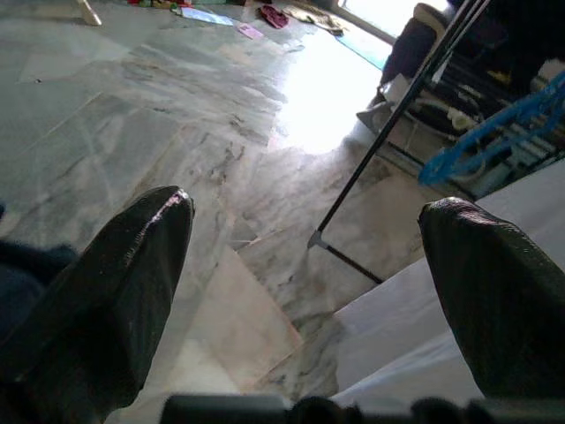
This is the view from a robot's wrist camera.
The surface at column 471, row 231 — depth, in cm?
Depth: 7.7 cm.
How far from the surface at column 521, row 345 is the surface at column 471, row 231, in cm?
Approximately 2.4 cm.
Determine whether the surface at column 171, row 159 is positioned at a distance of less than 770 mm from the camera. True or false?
False.
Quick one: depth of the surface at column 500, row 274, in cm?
Somewhere near 6.9 cm.
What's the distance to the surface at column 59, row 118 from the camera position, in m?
That's 1.108 m.
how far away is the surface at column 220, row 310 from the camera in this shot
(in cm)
That's 89.4 cm.
